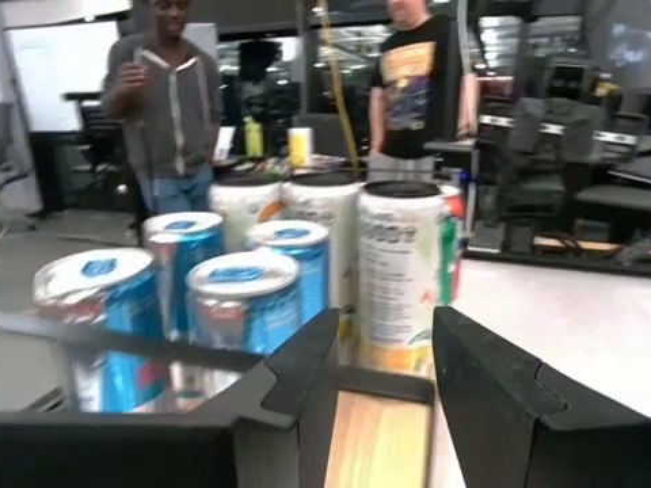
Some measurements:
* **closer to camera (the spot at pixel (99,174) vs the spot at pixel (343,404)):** The spot at pixel (343,404)
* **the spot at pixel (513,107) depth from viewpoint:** 1.7 feet
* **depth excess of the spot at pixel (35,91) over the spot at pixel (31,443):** 12.0 feet
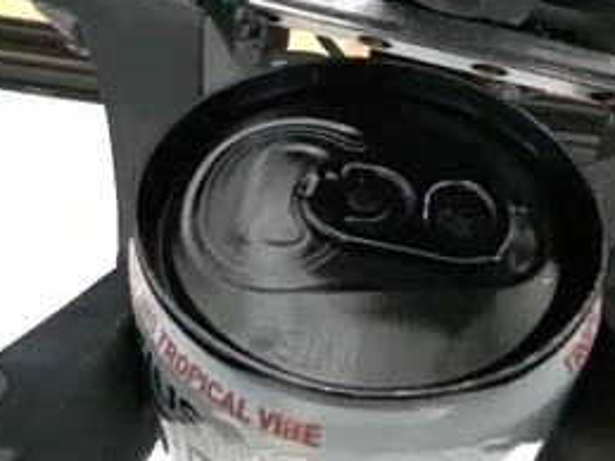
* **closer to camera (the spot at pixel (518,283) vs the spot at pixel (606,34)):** The spot at pixel (518,283)
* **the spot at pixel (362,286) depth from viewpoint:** 0.3 feet
